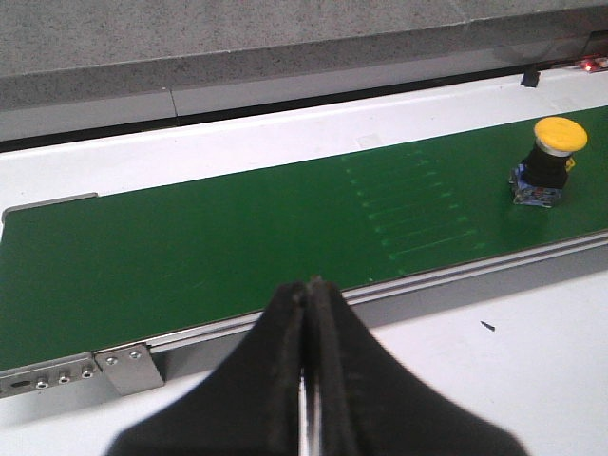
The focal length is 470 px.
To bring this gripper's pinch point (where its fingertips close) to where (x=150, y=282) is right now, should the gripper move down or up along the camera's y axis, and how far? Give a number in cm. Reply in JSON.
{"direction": "down", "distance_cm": 2.3}

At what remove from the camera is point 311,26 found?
1.859ft

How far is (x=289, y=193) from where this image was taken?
1.380ft

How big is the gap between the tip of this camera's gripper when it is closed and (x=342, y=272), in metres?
0.25

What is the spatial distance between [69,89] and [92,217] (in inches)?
7.73

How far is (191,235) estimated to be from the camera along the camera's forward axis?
387 millimetres

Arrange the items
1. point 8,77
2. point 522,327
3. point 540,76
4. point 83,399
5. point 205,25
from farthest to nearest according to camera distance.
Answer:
point 540,76
point 205,25
point 8,77
point 522,327
point 83,399

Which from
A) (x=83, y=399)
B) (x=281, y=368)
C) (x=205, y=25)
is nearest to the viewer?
(x=281, y=368)

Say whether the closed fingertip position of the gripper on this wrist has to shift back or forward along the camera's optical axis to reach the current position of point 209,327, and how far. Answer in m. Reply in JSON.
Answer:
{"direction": "forward", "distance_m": 0.218}

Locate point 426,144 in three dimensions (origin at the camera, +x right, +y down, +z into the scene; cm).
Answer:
(12.0, -6.3, 46.5)

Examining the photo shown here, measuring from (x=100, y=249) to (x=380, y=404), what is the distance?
14.11 inches

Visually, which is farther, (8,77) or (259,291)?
(8,77)

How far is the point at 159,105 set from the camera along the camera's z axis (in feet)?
1.87

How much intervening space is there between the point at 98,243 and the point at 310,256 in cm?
17.1

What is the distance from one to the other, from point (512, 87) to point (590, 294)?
328mm

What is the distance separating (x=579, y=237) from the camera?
38.9cm

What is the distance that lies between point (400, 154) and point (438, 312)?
15.2 centimetres

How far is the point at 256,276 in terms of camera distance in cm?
36.0

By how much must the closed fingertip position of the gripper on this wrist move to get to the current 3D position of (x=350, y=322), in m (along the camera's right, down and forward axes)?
(0.009, -0.011, -0.026)

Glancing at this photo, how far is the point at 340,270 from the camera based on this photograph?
1.196 feet

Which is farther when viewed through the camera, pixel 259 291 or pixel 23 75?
pixel 23 75

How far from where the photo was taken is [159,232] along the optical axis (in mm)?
388

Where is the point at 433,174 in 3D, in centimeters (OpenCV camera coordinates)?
(12.0, -3.2, 43.7)

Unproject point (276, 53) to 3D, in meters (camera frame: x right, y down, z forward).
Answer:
(-0.032, -0.180, 0.544)

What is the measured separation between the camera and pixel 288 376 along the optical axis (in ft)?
0.23

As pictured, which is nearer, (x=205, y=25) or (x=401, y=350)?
(x=401, y=350)

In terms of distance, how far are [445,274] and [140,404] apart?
10.12 inches
